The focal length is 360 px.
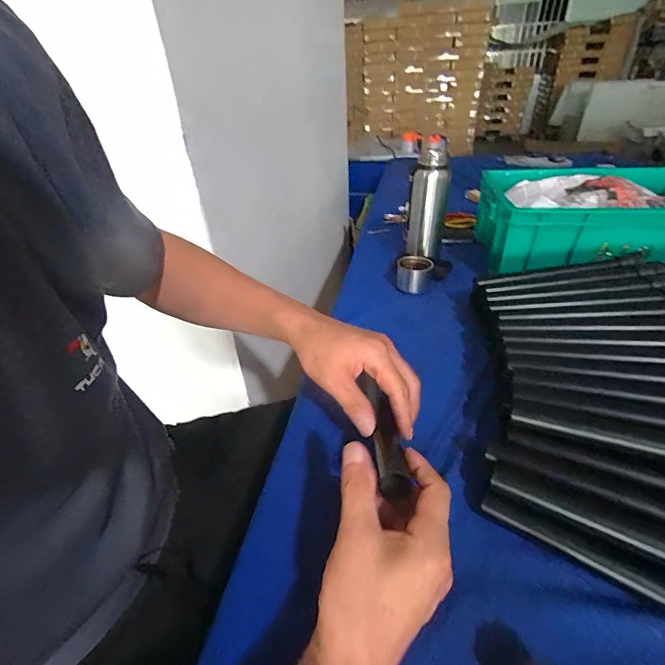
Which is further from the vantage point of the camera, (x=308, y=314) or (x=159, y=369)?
(x=159, y=369)

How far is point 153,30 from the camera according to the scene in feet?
1.801

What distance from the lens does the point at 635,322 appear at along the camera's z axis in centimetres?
43.0

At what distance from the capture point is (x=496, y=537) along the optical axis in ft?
1.021

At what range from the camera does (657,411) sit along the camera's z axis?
32.6cm

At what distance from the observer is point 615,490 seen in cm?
29.8

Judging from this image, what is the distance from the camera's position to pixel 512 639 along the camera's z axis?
0.253 meters

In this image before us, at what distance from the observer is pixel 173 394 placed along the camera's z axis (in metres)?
0.773

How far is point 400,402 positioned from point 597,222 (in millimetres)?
496

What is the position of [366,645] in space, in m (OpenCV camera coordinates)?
(0.018, 0.168, 0.195)

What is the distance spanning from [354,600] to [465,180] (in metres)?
1.305

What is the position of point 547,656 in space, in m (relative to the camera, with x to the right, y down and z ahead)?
(0.144, 0.217, 0.243)

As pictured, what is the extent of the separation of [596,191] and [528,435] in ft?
1.752

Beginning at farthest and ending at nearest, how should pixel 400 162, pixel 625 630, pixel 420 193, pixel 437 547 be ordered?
pixel 400 162 → pixel 420 193 → pixel 625 630 → pixel 437 547

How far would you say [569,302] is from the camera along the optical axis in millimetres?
482

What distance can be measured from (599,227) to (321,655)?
2.197ft

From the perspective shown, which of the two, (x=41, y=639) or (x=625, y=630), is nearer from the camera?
(x=41, y=639)

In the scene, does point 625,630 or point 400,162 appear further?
point 400,162

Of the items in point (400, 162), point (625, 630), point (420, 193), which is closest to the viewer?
point (625, 630)

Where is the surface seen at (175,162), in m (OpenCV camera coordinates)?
(-0.279, -0.301, 0.644)

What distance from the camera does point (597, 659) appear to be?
9.48 inches

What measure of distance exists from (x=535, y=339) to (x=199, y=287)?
1.295ft

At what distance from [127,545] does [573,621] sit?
13.69 inches
